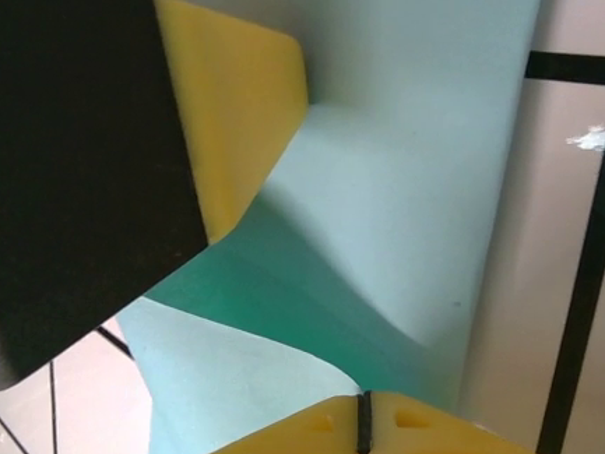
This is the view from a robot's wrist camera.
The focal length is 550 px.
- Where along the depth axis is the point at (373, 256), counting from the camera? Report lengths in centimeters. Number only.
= 11
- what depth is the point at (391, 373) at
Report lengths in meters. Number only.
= 0.11
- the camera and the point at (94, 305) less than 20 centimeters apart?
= yes
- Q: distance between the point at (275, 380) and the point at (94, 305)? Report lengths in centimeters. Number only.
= 6
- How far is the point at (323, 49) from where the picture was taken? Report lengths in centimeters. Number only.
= 11
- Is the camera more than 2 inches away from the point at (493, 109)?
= yes
